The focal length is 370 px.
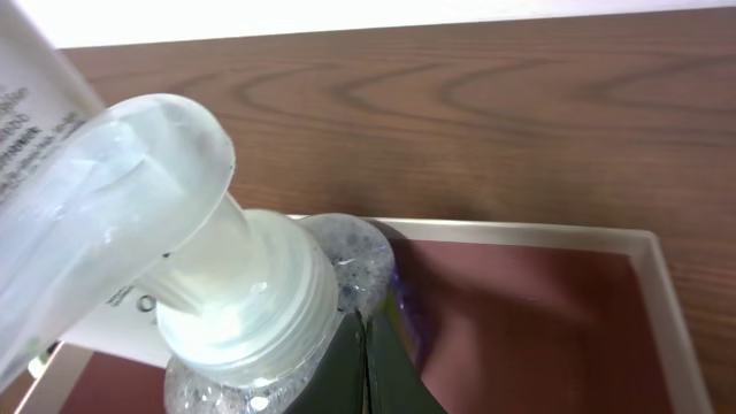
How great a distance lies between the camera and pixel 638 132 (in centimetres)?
24.1

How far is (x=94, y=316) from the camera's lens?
0.104 m

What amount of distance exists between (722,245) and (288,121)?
0.300 m

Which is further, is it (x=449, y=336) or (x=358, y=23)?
(x=358, y=23)

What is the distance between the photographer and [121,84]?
43.7 centimetres

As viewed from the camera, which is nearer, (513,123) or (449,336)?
(449,336)

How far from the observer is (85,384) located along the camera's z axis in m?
0.139

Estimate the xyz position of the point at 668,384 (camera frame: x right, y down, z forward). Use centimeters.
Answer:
(7.9, 4.7, 9.6)

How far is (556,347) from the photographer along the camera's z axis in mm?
173

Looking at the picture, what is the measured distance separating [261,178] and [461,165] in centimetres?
15.1

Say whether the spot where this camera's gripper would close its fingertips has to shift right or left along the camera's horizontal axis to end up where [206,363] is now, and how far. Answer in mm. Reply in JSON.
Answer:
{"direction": "left", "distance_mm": 39}

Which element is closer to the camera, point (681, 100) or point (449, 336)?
point (449, 336)

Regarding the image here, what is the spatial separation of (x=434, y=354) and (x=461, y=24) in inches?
12.16

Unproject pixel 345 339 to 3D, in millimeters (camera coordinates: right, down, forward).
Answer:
(-4, 28, 76)

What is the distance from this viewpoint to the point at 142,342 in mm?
119

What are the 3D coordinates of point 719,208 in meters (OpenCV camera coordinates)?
(0.193, 0.002, 0.201)

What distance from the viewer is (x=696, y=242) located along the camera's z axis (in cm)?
19.3

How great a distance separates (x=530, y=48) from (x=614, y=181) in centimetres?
14.9

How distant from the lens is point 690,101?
0.809 feet

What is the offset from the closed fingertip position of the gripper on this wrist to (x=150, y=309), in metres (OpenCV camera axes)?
(-0.065, -0.003, 0.018)

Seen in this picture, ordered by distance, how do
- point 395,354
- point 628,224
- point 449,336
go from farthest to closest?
point 628,224
point 449,336
point 395,354

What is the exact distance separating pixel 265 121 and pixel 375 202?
146mm

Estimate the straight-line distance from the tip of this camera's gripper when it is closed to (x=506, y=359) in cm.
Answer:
11.2

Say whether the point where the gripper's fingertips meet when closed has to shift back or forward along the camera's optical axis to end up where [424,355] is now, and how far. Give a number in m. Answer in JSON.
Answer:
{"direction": "forward", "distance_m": 0.088}

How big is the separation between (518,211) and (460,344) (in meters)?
0.092

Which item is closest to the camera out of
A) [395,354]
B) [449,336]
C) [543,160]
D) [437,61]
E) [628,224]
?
[395,354]

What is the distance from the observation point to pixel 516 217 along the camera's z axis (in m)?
0.224
